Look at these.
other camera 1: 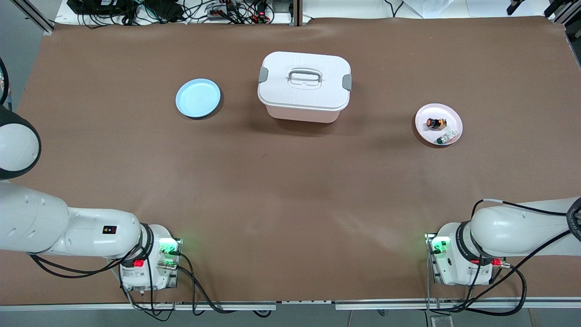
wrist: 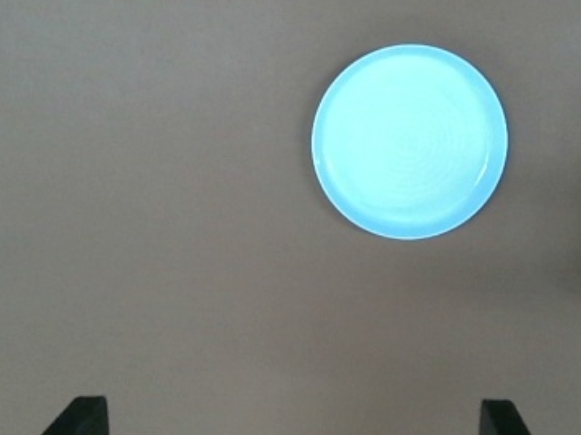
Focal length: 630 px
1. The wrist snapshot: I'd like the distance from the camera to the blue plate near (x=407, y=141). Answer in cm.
roughly 61.1 centimeters
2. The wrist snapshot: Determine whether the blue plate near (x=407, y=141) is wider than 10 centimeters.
yes
